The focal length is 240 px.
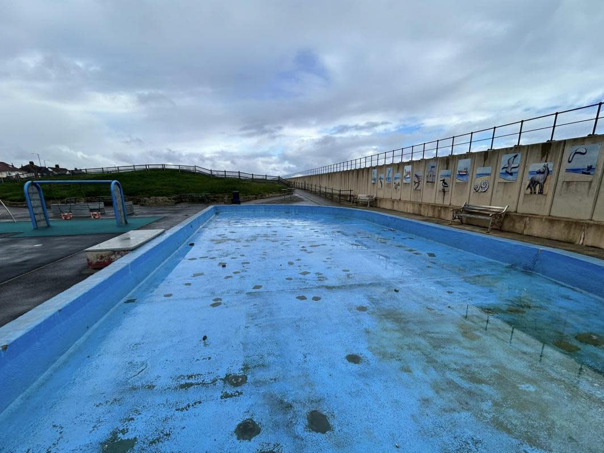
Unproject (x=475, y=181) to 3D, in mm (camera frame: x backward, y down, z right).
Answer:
(-11161, -2033, 7835)

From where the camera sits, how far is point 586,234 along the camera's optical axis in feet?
23.9

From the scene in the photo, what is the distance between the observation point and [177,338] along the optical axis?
10.5 feet

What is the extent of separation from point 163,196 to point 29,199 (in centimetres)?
1126

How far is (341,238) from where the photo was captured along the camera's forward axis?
9.62 metres

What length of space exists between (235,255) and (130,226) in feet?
20.5

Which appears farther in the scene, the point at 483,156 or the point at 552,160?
the point at 483,156

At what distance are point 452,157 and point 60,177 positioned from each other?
50992 mm

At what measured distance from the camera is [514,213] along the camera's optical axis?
932cm

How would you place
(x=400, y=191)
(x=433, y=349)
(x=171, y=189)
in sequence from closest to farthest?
(x=433, y=349) → (x=400, y=191) → (x=171, y=189)

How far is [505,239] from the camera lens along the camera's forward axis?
23.3ft

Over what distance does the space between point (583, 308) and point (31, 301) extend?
9.13 metres

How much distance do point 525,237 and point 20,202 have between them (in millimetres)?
31793

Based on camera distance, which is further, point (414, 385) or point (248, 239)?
point (248, 239)

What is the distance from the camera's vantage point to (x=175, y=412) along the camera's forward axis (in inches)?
84.6

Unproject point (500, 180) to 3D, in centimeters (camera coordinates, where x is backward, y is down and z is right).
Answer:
(-999, -186, 804)

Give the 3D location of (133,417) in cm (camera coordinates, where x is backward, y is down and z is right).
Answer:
(-209, 165, -146)

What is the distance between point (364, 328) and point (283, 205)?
53.7ft

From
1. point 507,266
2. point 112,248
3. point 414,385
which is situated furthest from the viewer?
point 507,266

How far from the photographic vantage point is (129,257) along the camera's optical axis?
16.0 feet

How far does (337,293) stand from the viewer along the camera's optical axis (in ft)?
15.0

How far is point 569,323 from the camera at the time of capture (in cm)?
376

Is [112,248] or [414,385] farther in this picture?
[112,248]
